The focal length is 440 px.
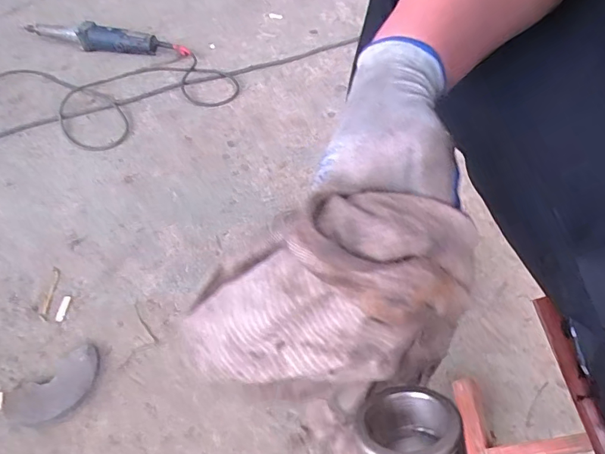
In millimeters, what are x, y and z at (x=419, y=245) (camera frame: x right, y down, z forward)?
(56, 9, 210)

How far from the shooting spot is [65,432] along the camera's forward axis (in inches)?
24.29

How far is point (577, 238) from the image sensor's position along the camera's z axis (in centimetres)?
31.8

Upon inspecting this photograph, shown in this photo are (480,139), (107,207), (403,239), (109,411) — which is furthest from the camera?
(107,207)

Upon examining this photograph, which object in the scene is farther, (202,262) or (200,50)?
(200,50)

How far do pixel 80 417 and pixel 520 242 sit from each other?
0.625 m

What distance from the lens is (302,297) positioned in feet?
0.718

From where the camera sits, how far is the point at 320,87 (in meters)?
1.112

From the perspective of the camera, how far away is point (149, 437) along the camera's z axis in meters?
0.616

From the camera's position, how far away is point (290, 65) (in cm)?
116.5

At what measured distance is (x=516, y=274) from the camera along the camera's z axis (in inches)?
30.64

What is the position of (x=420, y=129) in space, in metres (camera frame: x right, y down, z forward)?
(0.068, -0.056, 0.251)

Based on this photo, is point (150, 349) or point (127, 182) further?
point (127, 182)

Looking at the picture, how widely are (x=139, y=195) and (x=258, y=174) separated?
24.4cm

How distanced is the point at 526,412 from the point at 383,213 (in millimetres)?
591

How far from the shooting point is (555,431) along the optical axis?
2.069 feet

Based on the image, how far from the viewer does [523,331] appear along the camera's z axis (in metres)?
0.730

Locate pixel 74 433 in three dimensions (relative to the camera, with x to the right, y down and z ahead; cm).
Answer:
(-32.2, 29.1, 61.6)

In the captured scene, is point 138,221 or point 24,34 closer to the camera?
point 138,221

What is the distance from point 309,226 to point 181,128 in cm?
87.4

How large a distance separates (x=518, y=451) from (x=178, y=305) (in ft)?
1.760

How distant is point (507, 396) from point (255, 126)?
73.5cm

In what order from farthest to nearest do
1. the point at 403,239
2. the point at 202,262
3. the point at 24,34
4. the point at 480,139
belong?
the point at 24,34, the point at 202,262, the point at 480,139, the point at 403,239
